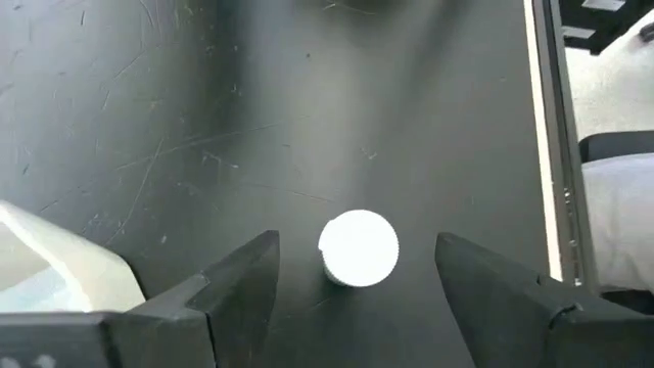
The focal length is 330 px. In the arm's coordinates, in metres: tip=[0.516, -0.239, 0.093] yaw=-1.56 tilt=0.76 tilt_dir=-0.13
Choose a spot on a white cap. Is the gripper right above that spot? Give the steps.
White cap: pixel (358, 244)
Spot straight below the gripper: (359, 245)
Error right in the image ≈ -0.001 m
Error up in the image ≈ 0.001 m
Image right, in the arm's axes = (cos(yaw), sin(yaw)) = (cos(-1.56), sin(-1.56)) = (0.011, -1.000)
Image up, in the arm's axes = (-sin(yaw), cos(yaw)) = (1.000, 0.011)
Move = error right * image right + error up * image up = -0.001 * (0.011, -1.000) + 0.001 * (1.000, 0.011) = (0.001, 0.001) m
New position = tip + move = (0.516, -0.239) + (0.001, 0.001) = (0.517, -0.238) m
Distance to move = sqrt(0.001^2 + 0.001^2) = 0.001 m
Lined up (within 0.02 m)? 0.001 < 0.02, so yes
